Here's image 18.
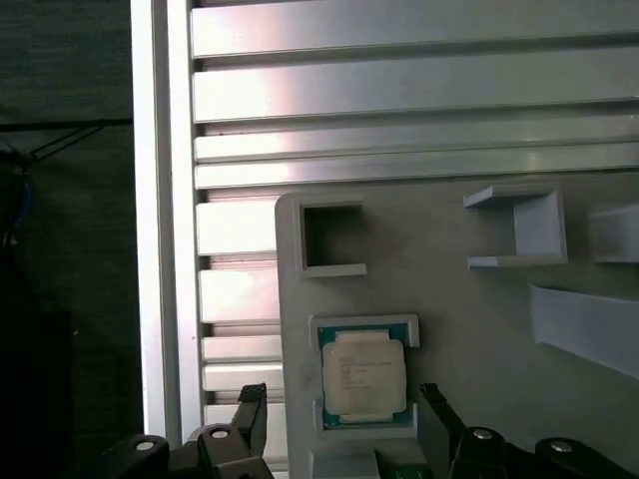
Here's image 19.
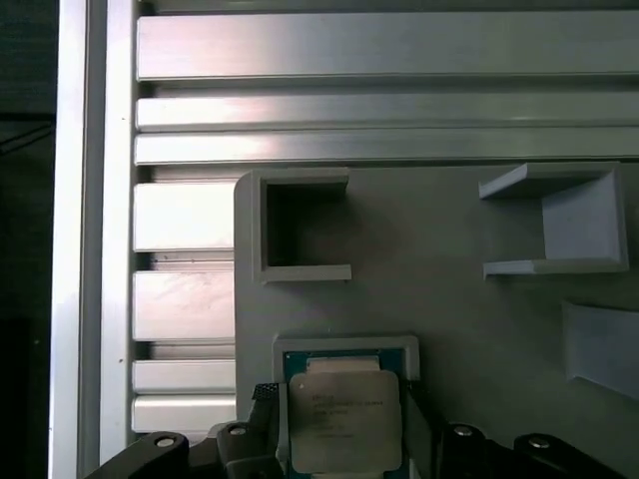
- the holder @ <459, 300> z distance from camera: 0.170 m
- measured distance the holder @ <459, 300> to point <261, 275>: 0.089 m
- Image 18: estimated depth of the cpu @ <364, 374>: 0.207 m
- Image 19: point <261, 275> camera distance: 0.132 m
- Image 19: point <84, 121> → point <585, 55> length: 0.236 m
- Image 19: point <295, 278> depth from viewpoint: 0.133 m
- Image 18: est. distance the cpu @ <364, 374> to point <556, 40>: 0.222 m
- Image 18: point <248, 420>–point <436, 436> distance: 0.057 m
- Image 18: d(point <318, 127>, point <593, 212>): 0.164 m
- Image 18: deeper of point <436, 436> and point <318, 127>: Point <318, 127>
